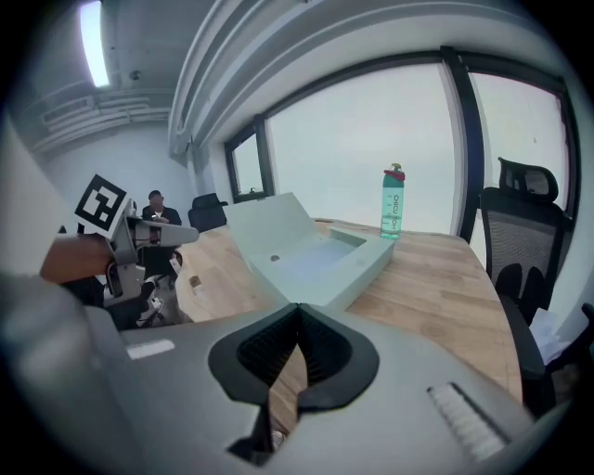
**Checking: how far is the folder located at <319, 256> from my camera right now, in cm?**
41.0 cm

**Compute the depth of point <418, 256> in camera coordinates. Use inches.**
13.7 in

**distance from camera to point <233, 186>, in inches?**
80.2 in

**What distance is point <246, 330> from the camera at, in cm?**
6.4 cm

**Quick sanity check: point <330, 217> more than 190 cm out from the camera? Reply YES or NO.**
NO

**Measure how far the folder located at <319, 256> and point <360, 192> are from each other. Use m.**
0.749 m

